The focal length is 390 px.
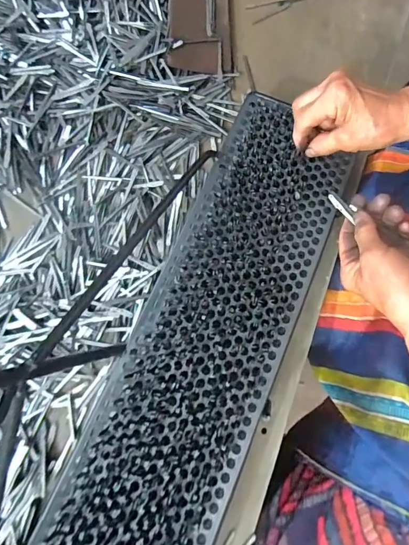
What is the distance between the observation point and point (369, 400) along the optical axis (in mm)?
456

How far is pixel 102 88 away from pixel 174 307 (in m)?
0.311

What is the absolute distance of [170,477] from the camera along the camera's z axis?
1.344 feet

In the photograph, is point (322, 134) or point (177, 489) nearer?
point (322, 134)

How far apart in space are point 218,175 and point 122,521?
0.312 meters

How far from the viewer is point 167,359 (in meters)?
0.422

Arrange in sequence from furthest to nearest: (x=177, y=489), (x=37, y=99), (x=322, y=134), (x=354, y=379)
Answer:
(x=37, y=99)
(x=354, y=379)
(x=177, y=489)
(x=322, y=134)

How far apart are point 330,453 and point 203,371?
0.192 meters

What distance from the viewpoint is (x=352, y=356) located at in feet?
1.649

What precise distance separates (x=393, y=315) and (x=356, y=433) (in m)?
0.207

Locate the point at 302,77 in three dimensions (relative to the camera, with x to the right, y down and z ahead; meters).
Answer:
(0.136, -0.275, 0.481)

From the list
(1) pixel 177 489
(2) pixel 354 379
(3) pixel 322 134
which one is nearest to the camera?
(3) pixel 322 134

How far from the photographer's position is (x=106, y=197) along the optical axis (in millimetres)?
513

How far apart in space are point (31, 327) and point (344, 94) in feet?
1.362

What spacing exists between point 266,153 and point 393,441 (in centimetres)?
32.1

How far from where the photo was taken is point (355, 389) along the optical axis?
47.6cm

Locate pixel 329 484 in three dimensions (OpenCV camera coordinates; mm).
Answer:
(142, 211, 471)

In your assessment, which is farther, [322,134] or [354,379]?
[354,379]

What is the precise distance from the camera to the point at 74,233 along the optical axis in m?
0.514

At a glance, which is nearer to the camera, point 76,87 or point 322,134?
point 322,134

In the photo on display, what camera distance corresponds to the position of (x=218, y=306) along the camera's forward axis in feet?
1.363

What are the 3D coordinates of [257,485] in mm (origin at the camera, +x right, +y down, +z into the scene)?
(65, 200, 466)

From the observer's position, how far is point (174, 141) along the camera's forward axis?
1.649ft
